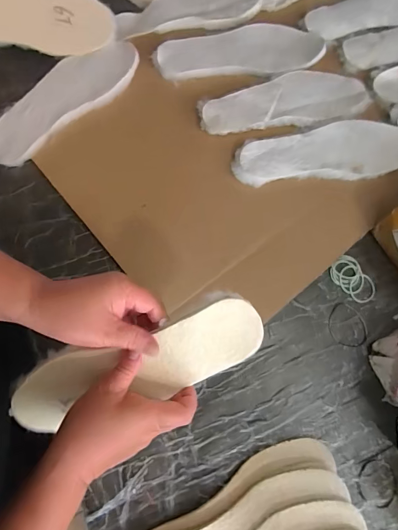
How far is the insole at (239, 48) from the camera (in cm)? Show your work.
Edge pixels: (152, 56), (325, 46)
True size ≈ 29.5 cm
Size in pixels = √((325 - 152)² + (56 - 46)²) = 173 px
Focal length ≈ 360 px
Depth = focal length × true size / size in pixels = 360 × 29.5 / 173 = 61.4 cm
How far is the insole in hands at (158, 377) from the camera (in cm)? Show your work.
Edge pixels: (9, 412), (261, 317)
True size ≈ 27.4 cm
Size in pixels = √((261 - 9)² + (412 - 317)²) = 269 px
Depth = focal length × true size / size in pixels = 360 × 27.4 / 269 = 36.7 cm
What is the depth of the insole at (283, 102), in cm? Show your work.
Edge pixels: (200, 118), (365, 86)
True size ≈ 27.7 cm
Size in pixels = √((365 - 200)² + (118 - 86)²) = 168 px
Depth = focal length × true size / size in pixels = 360 × 27.7 / 168 = 59.4 cm
